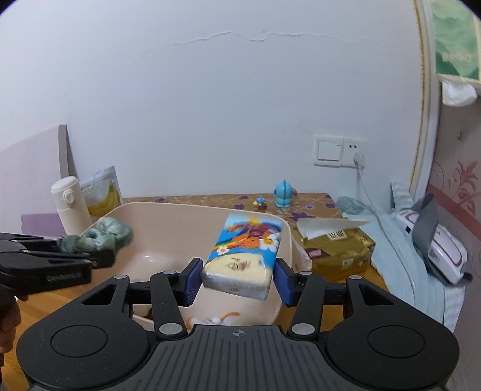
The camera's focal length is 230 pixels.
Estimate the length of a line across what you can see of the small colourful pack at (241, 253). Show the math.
Real span ≈ 3.8 cm
Opposite edges: (214, 247), (274, 262)
Span in the image = √((274 − 214)² + (262 − 247)²) = 62 px
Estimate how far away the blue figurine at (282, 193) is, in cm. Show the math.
Real span ≈ 4.6 cm
Opposite edges: (274, 189), (290, 198)
Span in the image = √((290 − 274)² + (198 − 189)²) = 18 px
Distance from the camera = focal length × real span / span in the image = 230 × 4.6 / 18 = 58.8 cm
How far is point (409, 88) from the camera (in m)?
0.463
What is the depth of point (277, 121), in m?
0.552
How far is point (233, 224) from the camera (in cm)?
15.2
